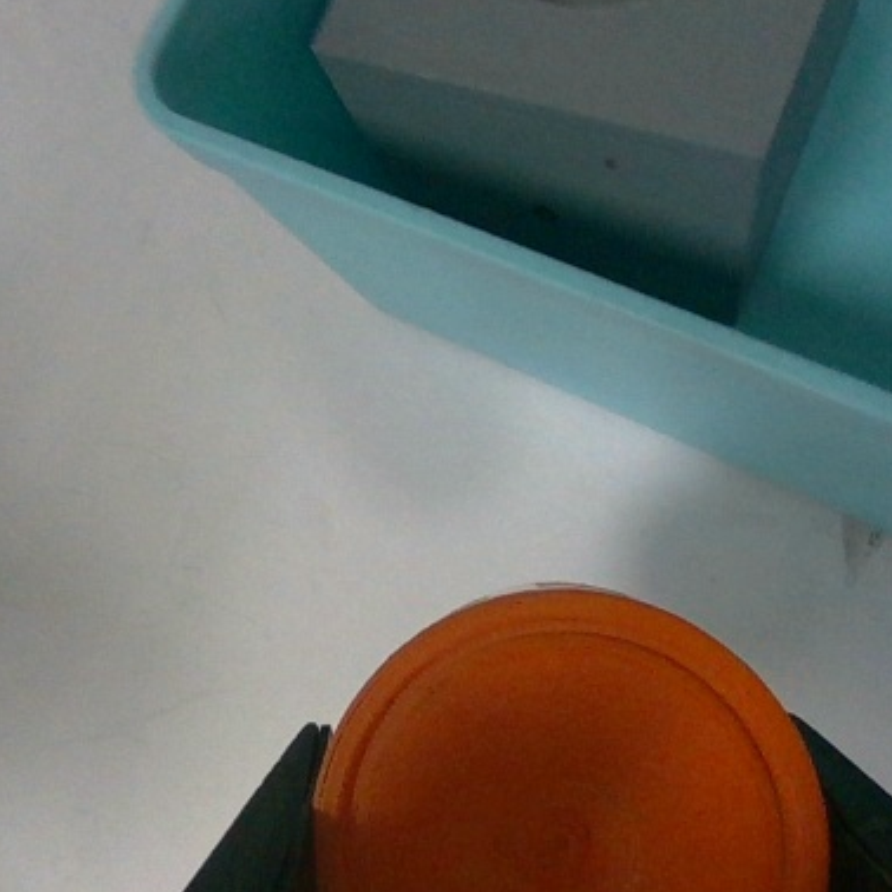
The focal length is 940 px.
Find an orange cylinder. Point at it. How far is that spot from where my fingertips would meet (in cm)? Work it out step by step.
Where the fingertips would meet: at (507, 741), depth ≈ 10.0 cm
Orange cylinder: at (569, 841), depth ≈ 8.5 cm
Ahead = object depth - fingertip depth = 8.5 - 10.0 = -1.5 cm
Right of the fingertips ≈ 0.4 cm
Down from the fingertips ≈ 0.6 cm
Total distance = √(ahead² + right² + down²) = √((-1.5)² + 0.4² + 0.6²) = 1.7 cm
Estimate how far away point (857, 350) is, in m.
0.231
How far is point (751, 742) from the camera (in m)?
0.084
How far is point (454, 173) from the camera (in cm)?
20.9
